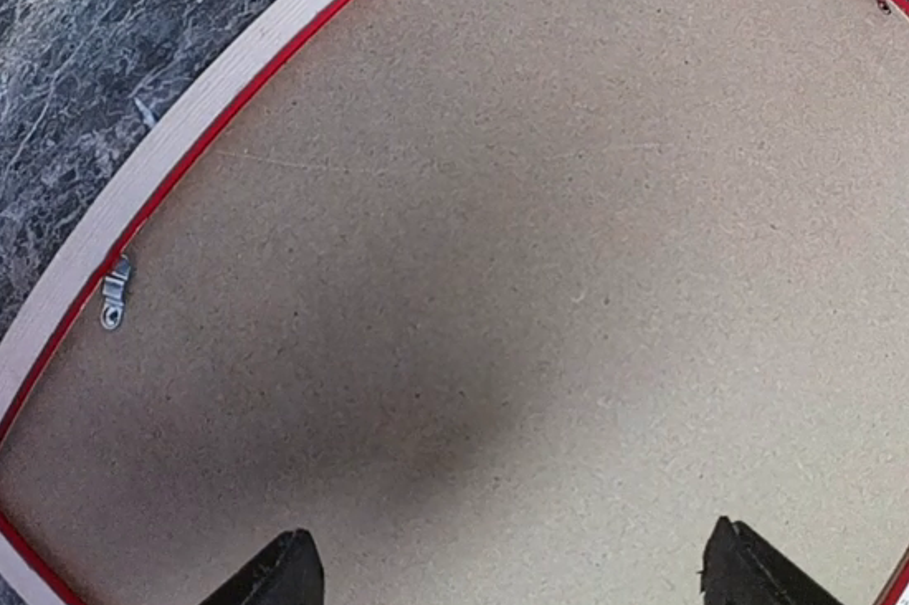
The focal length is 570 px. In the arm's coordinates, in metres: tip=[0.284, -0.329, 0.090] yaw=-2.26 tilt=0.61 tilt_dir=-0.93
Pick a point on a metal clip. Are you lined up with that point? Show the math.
Metal clip: at (113, 288)
Where the gripper would land, going straight down: (475, 482)
Gap right in the picture ≈ -0.119 m
Gap up in the picture ≈ 0.058 m
Picture right, in the arm's axes = (cos(yaw), sin(yaw)) = (cos(-2.26), sin(-2.26)) = (-0.636, -0.772)
Picture up, in the arm's axes = (-sin(yaw), cos(yaw)) = (0.772, -0.636)
Move = gap right * picture right + gap up * picture up = -0.119 * (-0.636, -0.772) + 0.058 * (0.772, -0.636) = (0.120, 0.055) m
New position = tip + move = (0.284, -0.329) + (0.120, 0.055) = (0.404, -0.274) m
Distance to move = sqrt(0.120^2 + 0.055^2) = 0.132 m
Lined up (within 0.02 m)? 0.132 >= 0.02, so no
